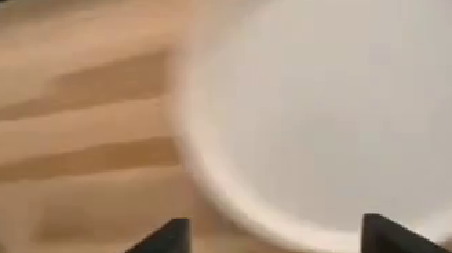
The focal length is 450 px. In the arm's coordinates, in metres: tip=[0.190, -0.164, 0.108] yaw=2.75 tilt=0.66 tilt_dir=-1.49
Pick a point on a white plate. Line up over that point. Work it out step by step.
White plate: pixel (378, 96)
Spot straight below the gripper: (336, 245)
Gap right in the picture ≈ 0.022 m
Gap up in the picture ≈ 0.072 m
Picture right, in the arm's axes = (cos(yaw), sin(yaw)) = (cos(2.75), sin(2.75)) = (-0.924, 0.382)
Picture up, in the arm's axes = (-sin(yaw), cos(yaw)) = (-0.382, -0.924)
Move = gap right * picture right + gap up * picture up = 0.022 * (-0.924, 0.382) + 0.072 * (-0.382, -0.924) = (-0.048, -0.058) m
New position = tip + move = (0.190, -0.164) + (-0.048, -0.058) = (0.142, -0.222) m
Distance to move = sqrt((-0.048)^2 + (-0.058)^2) = 0.075 m
Lined up before moving (within 0.02 m)? 0.075 >= 0.02, so no
